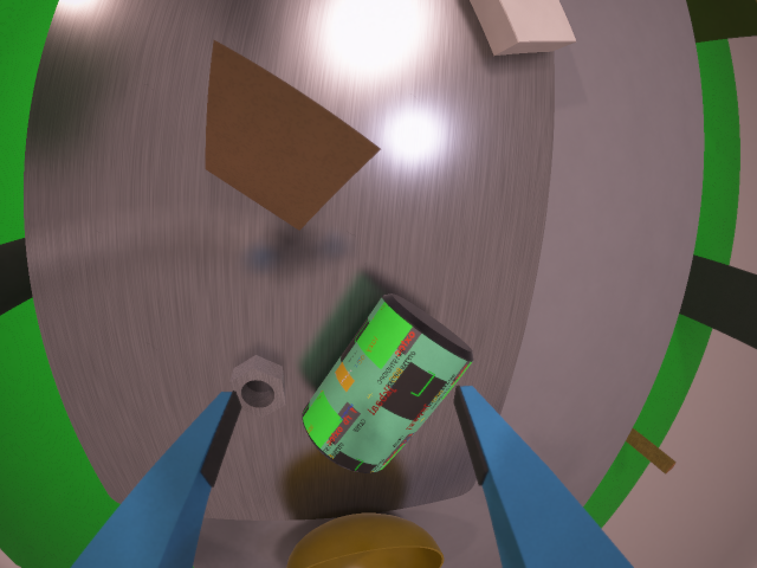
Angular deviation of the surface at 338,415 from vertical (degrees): 40°
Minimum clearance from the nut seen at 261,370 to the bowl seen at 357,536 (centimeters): 14.4 cm
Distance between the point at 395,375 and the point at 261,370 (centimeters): 9.7 cm
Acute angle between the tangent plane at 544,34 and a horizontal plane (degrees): 2°
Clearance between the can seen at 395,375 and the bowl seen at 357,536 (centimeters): 9.9 cm
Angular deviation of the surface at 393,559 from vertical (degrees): 38°
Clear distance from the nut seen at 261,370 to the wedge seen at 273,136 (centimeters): 9.8 cm
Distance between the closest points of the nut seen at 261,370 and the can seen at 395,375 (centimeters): 1.4 cm
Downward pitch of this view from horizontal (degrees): 69°
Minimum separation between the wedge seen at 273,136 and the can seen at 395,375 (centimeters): 6.7 cm
